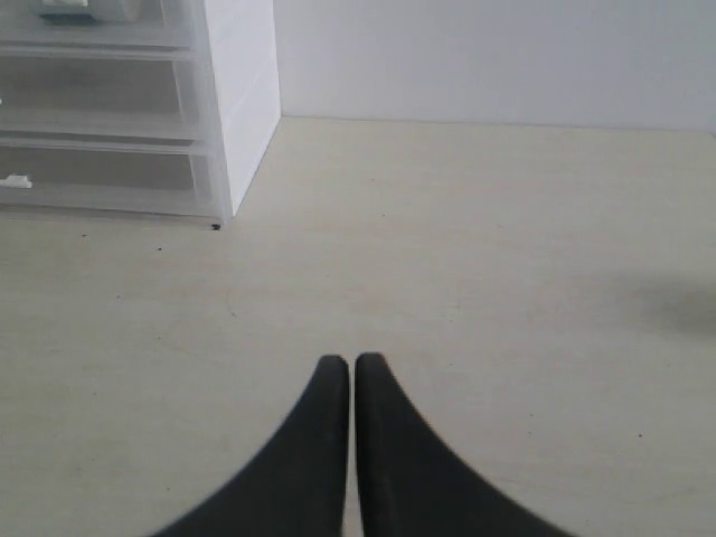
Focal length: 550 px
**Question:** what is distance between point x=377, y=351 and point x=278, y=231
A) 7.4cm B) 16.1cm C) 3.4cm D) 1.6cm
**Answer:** B)

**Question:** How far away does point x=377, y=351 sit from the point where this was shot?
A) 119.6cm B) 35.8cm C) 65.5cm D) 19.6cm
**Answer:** B)

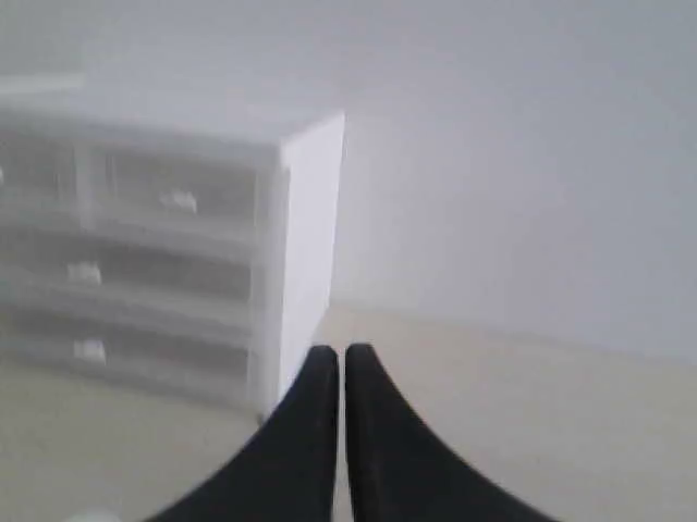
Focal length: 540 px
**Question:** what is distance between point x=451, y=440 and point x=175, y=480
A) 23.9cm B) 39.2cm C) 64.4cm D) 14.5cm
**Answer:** A)

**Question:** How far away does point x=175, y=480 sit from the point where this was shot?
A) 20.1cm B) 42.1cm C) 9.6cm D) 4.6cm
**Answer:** B)

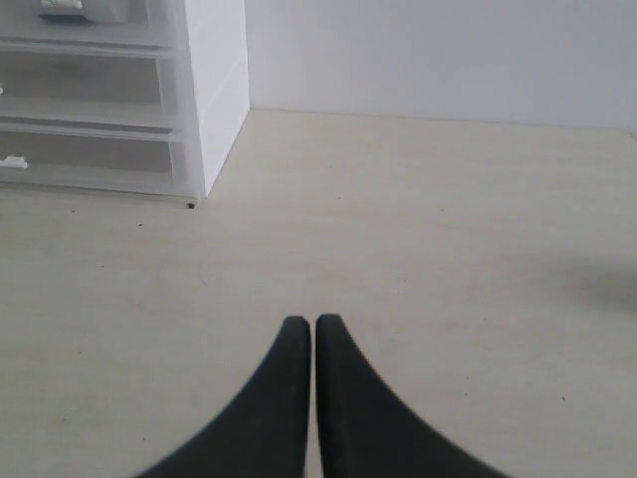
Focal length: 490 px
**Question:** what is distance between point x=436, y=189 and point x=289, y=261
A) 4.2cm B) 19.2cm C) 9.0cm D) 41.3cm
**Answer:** B)

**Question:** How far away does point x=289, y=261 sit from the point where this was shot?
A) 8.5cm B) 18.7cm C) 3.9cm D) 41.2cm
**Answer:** D)

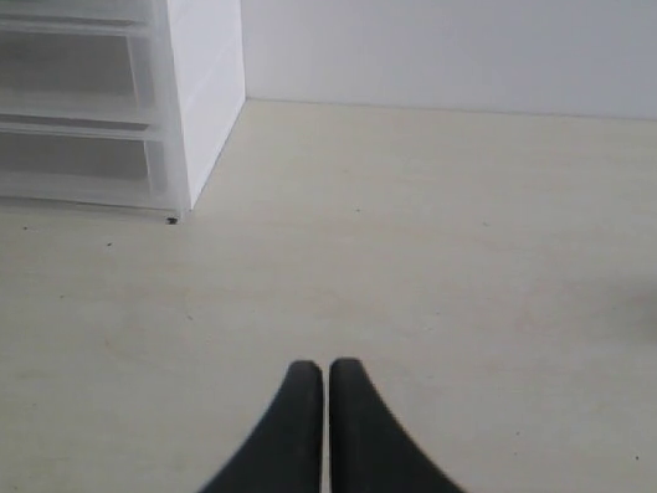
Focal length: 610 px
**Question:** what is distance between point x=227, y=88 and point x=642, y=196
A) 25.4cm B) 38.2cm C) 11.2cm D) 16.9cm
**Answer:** B)

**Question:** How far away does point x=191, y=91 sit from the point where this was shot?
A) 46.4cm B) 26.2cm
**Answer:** A)

